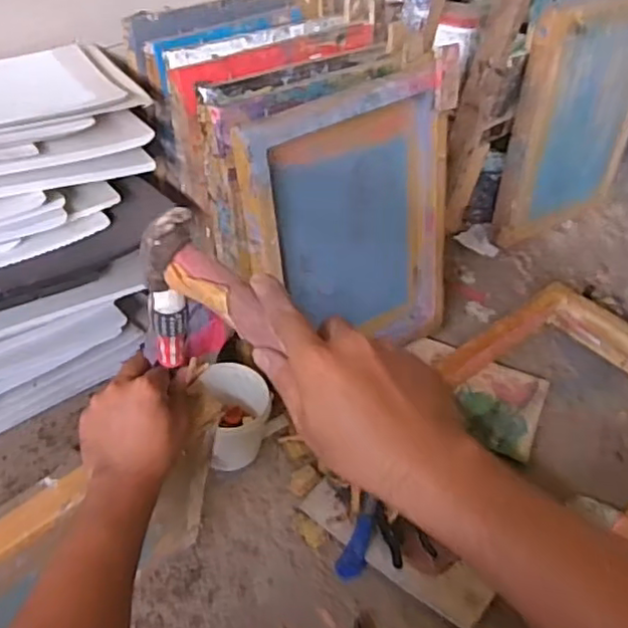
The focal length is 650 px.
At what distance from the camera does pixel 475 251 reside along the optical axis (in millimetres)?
1379

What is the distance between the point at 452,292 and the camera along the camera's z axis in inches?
52.00

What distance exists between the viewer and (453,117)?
124.3cm

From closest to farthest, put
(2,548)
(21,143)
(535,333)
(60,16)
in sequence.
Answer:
(2,548) → (21,143) → (60,16) → (535,333)

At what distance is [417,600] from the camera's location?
0.857 meters

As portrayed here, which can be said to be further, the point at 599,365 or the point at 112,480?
the point at 599,365

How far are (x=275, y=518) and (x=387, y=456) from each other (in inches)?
23.76

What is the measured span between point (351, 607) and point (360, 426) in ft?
1.876

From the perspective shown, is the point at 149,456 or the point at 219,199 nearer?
the point at 149,456

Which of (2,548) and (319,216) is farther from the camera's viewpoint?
(319,216)

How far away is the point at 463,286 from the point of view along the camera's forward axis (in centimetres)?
132.5

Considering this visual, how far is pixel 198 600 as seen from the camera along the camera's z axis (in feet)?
2.683

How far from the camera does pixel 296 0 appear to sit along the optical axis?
1120 millimetres

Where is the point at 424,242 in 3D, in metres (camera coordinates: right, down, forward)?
(0.176, -0.116, 1.133)

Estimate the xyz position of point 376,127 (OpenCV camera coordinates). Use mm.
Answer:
(83, -266, 976)

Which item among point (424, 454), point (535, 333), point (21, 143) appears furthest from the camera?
point (535, 333)

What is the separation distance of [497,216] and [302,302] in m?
0.525

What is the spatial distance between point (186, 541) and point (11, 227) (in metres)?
0.469

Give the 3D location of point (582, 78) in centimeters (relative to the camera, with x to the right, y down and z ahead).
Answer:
(45.9, -41.0, 125.8)

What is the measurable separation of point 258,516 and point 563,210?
0.938m

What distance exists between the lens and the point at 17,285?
836mm

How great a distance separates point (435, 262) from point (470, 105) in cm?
28.5

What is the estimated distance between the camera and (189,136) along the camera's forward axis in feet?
3.124
